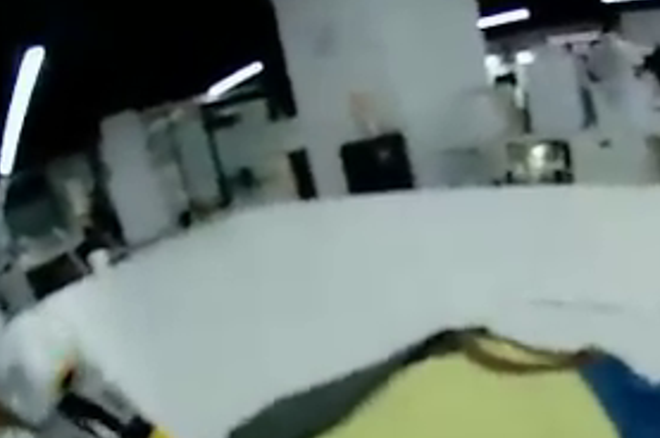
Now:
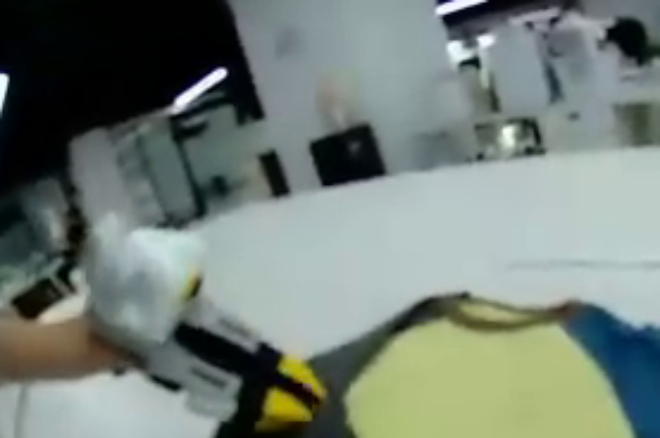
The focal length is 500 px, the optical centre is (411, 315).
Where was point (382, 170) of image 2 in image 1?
[409, 181]
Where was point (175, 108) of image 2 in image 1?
[208, 97]
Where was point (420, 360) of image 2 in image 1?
[432, 396]
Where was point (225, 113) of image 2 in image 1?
[258, 107]
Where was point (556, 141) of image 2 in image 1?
[585, 168]
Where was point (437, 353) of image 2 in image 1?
[450, 390]
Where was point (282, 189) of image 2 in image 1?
[309, 190]
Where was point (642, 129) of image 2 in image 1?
out of view
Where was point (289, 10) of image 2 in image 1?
[330, 12]
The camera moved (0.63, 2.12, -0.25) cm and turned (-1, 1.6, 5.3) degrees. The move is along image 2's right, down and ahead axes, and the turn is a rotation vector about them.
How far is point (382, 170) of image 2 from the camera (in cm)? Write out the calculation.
In image 1: (409, 181)
Lens distortion: small
With the camera's turn undone = (409, 181) rotated by (1, -1.6, -5.3) degrees = (382, 173)
Disparity in y = 173 - 170 = 3 px, too small to triangulate
Depth by eye: about 287.1 cm
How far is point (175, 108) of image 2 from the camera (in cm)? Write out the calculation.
In image 1: (208, 97)
Lens distortion: too large to triangulate
Depth by eye: about 542.1 cm
